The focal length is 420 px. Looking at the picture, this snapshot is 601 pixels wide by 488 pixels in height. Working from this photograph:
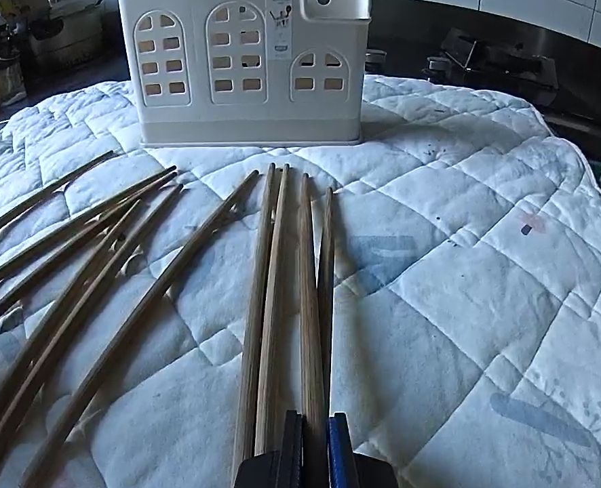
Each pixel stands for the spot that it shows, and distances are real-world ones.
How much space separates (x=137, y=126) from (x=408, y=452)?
38.5cm

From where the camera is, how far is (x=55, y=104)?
0.525 m

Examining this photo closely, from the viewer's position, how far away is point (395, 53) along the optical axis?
31.30 inches

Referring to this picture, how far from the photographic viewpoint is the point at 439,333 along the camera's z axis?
17.8cm

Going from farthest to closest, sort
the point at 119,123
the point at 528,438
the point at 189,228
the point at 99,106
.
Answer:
the point at 99,106 → the point at 119,123 → the point at 189,228 → the point at 528,438

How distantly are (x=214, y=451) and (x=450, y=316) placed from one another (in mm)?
122

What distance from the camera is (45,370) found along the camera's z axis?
0.155 meters

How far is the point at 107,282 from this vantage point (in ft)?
0.664

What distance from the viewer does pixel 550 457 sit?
0.409ft

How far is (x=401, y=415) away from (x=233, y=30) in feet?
0.911

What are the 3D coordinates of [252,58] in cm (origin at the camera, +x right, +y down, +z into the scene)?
(-3.6, -14.3, 29.6)

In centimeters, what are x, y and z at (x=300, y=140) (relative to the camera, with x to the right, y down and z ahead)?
(0.0, -8.5, 33.6)

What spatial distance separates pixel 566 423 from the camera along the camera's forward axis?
136 mm

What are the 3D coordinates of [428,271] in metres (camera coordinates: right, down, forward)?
(0.067, 0.013, 0.212)

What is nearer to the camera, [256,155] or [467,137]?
[256,155]

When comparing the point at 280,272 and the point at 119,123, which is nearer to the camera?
the point at 280,272

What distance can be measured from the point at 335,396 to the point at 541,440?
8.7 centimetres

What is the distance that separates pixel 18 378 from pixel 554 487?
232 mm

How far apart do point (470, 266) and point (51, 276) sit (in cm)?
23.6

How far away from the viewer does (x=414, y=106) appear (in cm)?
42.6

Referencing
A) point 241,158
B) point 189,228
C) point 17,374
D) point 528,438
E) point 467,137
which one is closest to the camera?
point 528,438

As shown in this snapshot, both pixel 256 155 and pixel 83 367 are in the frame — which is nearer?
pixel 83 367

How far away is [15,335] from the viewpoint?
177 millimetres
